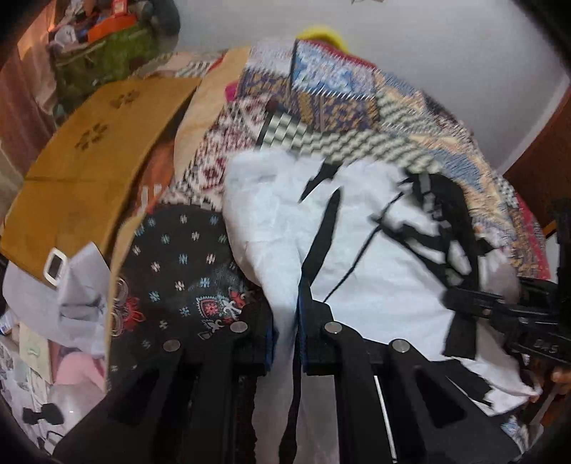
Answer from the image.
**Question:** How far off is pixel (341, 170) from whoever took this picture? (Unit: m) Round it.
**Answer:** 0.17 m

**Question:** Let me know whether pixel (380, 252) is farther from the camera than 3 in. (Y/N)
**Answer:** Y

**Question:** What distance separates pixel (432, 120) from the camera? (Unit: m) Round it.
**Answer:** 0.44 m

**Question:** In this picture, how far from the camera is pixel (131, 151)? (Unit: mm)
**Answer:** 264 mm

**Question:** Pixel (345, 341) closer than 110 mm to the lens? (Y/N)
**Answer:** Y

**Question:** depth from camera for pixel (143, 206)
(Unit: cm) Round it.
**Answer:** 28 cm

